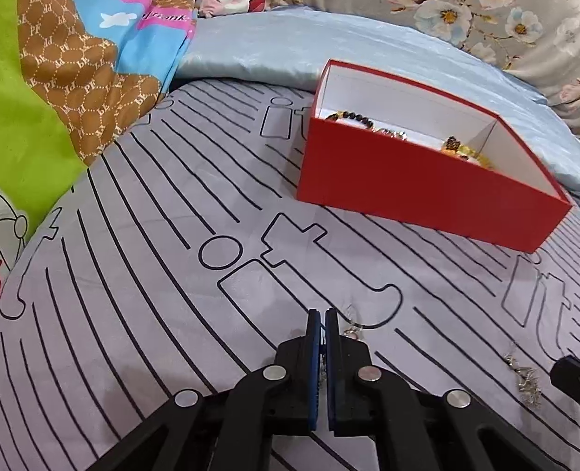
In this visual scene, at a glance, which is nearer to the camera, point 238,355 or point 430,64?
point 238,355

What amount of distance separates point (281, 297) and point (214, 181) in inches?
4.19

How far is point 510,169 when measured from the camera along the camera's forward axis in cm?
24.6

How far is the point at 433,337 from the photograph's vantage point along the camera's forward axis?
0.143m

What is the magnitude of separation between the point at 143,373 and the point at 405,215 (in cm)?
19.5

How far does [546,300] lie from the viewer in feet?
0.538

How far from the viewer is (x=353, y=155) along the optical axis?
0.168 m

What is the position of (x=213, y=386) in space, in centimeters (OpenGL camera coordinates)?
(-3.7, -7.0, -11.7)

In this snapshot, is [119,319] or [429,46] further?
[429,46]

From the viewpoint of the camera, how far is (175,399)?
66mm

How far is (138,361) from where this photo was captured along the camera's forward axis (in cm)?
11.8

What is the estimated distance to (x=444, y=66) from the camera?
58.6 cm

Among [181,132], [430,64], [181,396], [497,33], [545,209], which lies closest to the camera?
[181,396]

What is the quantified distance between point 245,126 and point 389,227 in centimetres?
17.3

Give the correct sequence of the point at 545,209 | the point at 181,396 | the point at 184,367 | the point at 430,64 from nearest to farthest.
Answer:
the point at 181,396 → the point at 184,367 → the point at 545,209 → the point at 430,64

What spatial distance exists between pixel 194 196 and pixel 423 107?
277 millimetres

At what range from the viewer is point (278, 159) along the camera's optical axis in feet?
0.778

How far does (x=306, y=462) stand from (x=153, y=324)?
0.101 m

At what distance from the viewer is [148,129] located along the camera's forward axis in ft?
0.835

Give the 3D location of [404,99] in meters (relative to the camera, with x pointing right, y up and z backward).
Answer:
(0.132, 0.163, -0.293)

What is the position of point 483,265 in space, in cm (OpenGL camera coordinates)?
(14.7, -2.3, -18.2)

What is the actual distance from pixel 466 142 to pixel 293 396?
371mm

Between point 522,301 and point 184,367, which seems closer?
point 184,367
